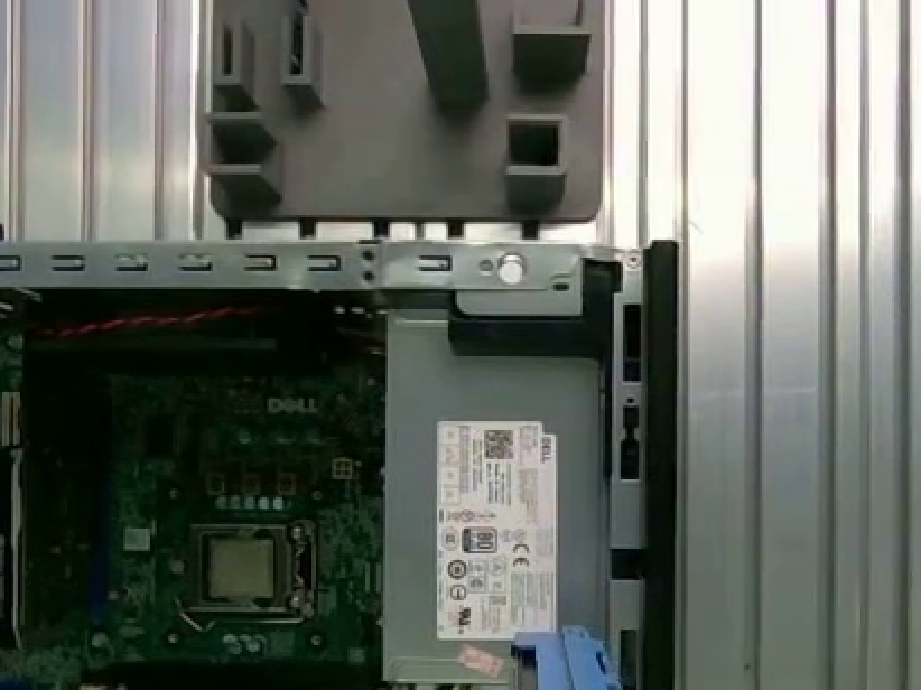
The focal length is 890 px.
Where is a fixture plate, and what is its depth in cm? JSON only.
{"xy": [402, 86], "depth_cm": 46.6}
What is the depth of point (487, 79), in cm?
45.4
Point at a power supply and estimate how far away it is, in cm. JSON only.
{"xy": [494, 529], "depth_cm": 31.4}
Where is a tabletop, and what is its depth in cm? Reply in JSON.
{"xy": [839, 377], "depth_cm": 47.1}
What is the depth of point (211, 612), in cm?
45.3
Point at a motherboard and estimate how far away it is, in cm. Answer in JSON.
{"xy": [189, 511], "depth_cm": 45.5}
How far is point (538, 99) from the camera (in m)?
0.467
